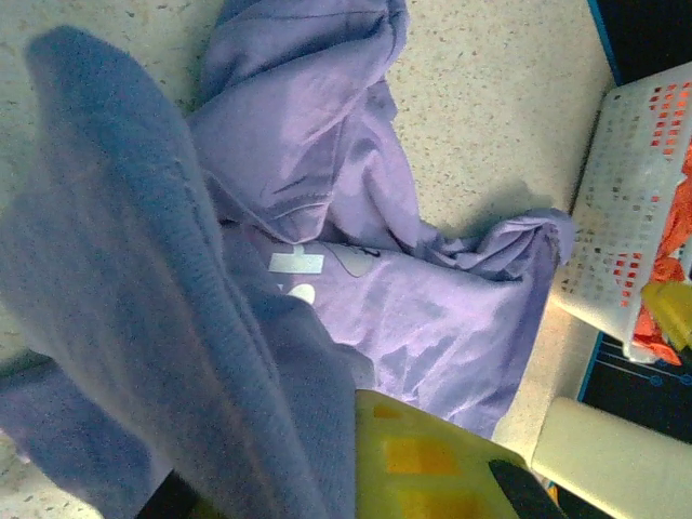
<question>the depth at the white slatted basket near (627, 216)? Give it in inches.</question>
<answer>About 18.0 inches</answer>
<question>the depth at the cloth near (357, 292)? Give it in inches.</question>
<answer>About 10.2 inches</answer>
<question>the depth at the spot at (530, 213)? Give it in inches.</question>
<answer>About 16.1 inches</answer>
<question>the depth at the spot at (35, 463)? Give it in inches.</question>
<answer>About 6.7 inches</answer>
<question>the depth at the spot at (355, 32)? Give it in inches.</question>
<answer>About 7.3 inches</answer>
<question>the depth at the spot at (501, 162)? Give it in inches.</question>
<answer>About 15.2 inches</answer>
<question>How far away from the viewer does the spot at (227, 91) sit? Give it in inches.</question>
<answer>About 6.8 inches</answer>
